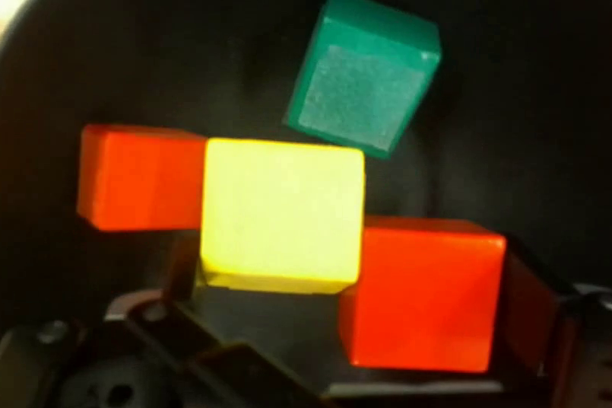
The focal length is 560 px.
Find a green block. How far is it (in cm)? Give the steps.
Position in the image: (368, 77)
Opposite edges: (305, 54), (422, 97)
Span in the image = √((422 - 305)² + (97 - 54)²) = 125 px
Actual span ≈ 3.3 cm
Depth = focal length × actual span / span in the image = 560 × 3.3 / 125 = 14.8 cm
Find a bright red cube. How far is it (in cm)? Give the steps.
Position in the image: (426, 297)
Opposite edges: (354, 287), (497, 307)
Span in the image = √((497 - 354)² + (307 - 287)²) = 144 px
Actual span ≈ 3.8 cm
Depth = focal length × actual span / span in the image = 560 × 3.8 / 144 = 14.8 cm
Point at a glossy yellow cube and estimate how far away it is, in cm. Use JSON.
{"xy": [281, 212], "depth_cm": 14.0}
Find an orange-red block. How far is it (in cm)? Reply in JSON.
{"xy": [144, 180], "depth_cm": 15.2}
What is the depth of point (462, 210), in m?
0.19
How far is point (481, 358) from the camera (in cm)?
14.9
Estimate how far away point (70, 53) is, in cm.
14.2
